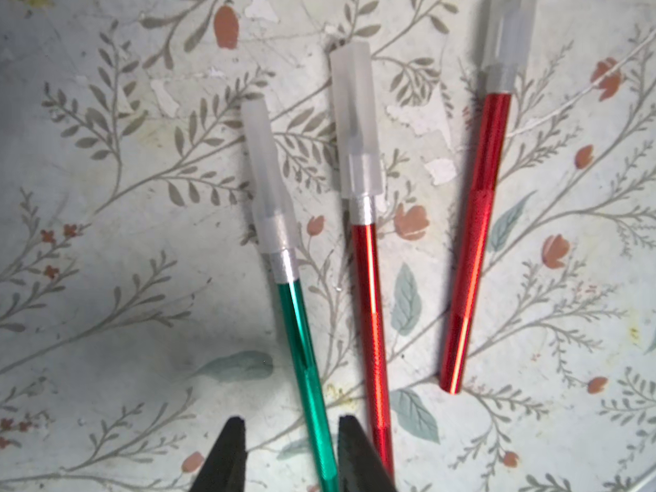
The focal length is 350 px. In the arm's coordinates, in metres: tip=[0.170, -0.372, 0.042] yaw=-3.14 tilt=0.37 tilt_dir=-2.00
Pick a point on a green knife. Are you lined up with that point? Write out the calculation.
Green knife: pixel (300, 345)
Where the gripper would land: (276, 380)
Gap right in the image ≈ 0.007 m
Gap up in the image ≈ 0.015 m
Image right, in the arm's axes = (cos(yaw), sin(yaw)) = (cos(-3.14), sin(-3.14)) = (-1.000, -0.002)
Image up, in the arm's axes = (-sin(yaw), cos(yaw)) = (0.002, -1.000)
Move = gap right × image right + gap up × image up = 0.007 × (-1.000, -0.002) + 0.015 × (0.002, -1.000) = (-0.007, -0.015) m
Goal = tip + move = (0.170, -0.372) + (-0.007, -0.015) = (0.163, -0.387) m
Length of the move = √((-0.007)² + (-0.015)²) = 0.017 m
Lined up (within 0.02 m)? 0.017 < 0.02, so yes
